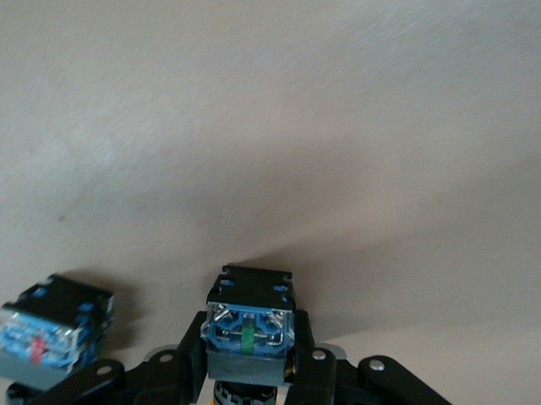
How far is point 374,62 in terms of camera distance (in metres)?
0.12

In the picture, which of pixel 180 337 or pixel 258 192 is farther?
pixel 180 337

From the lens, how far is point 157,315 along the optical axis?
0.16 meters

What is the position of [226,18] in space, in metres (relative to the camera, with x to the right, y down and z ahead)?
(-0.017, -0.068, 0.119)

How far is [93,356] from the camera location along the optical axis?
0.16 meters

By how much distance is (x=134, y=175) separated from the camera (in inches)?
5.54

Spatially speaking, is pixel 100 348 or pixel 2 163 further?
pixel 100 348

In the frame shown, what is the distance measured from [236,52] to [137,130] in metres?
0.05

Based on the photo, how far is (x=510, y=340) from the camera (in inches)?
5.86

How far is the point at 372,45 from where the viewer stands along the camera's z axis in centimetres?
11.7

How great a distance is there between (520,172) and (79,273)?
19.9 cm

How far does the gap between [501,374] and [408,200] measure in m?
0.10

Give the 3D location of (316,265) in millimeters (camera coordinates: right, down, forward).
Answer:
(19, 26, 146)

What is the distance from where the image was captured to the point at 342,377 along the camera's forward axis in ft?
0.36

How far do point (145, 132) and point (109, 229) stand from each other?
0.05m

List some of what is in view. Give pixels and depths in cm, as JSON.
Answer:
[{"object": "black button", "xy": [250, 326], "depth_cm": 12.7}]

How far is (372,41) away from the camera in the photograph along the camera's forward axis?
0.383 feet
